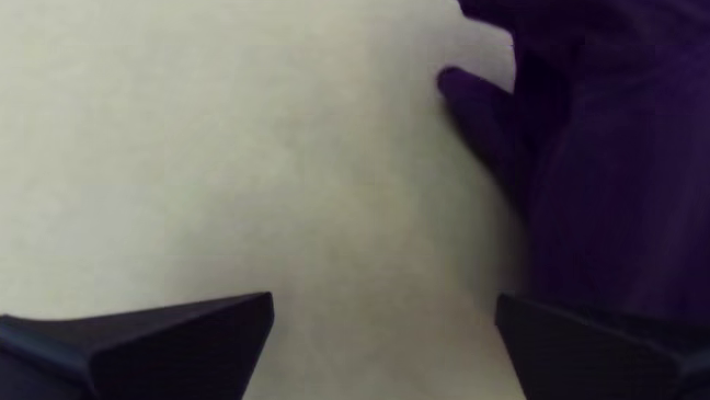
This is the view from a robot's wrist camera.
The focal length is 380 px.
Q1. Check: the spot at pixel (185, 124) nearer than 20 cm to camera? Yes or no?
A1. yes

Q2. How far does the spot at pixel (347, 241) sit from the spot at pixel (523, 358) (centimetres)? Number only.
A2. 8.6

Q3. Find how much deeper the spot at pixel (255, 65) is than the spot at pixel (523, 358) in this image. Measure in centimetres. Number only.
A3. 7.9

Q4. how far away is the spot at pixel (424, 202) from the camera in this shot
Measure in centimetres. Number only.
A4. 16.8

Q5. Quick one: depth of the spot at pixel (309, 109) (centimetres)? Number only.
A5. 16.7

Q6. how far between the spot at pixel (424, 202) and the spot at pixel (309, 109)
Measure in centimetres. Number only.
A6. 6.7

Q7. Quick one: depth of the spot at pixel (344, 296) (centimetres)? Number only.
A7. 14.7

